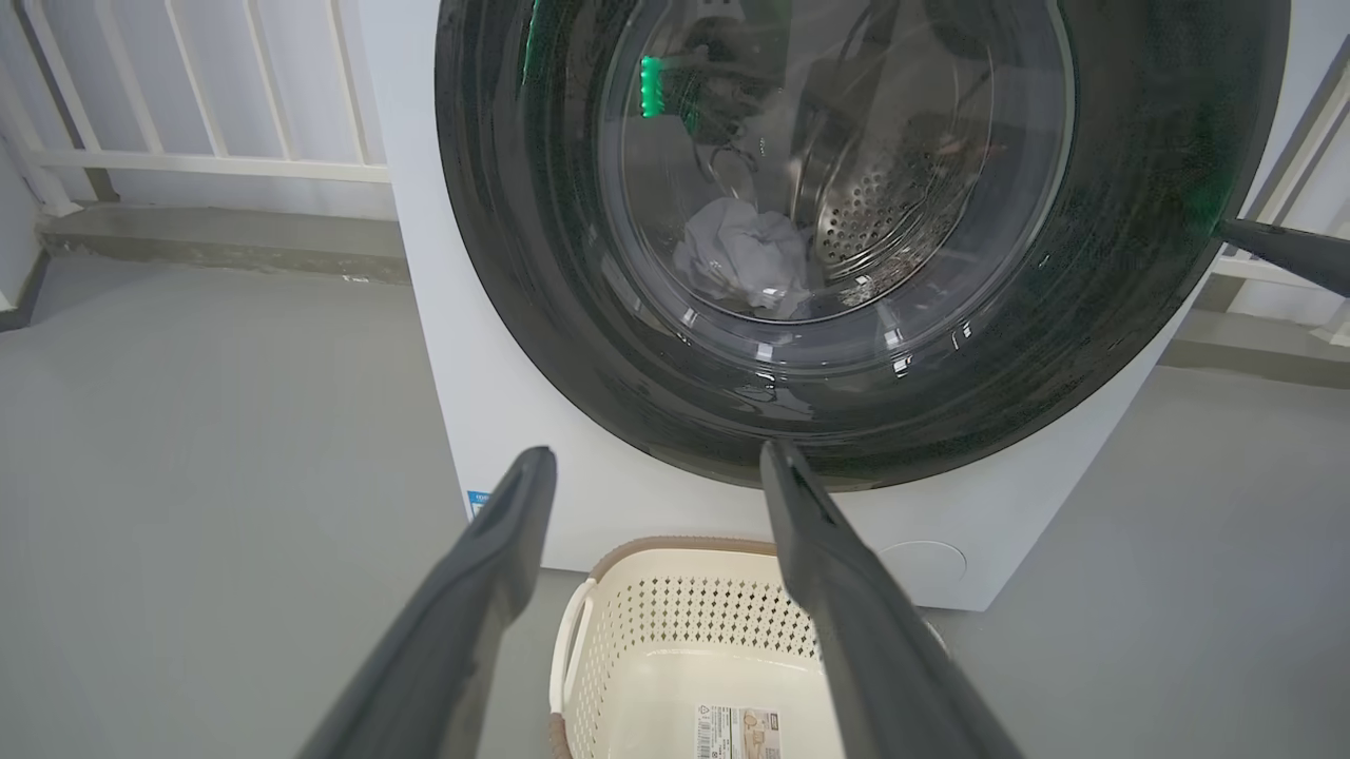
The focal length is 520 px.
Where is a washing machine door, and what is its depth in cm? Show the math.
Pixel: (505, 265)
Endpoints: (465, 245), (1219, 245)
Size in the image = 1219 − 465 = 754 px
Physical size ≈ 44.9 cm
Depth = focal length × physical size / size in the image = 520 × 44.9 / 754 = 31.0 cm
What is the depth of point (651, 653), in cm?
50.8
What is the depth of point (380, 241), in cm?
108.9
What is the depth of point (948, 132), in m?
0.325
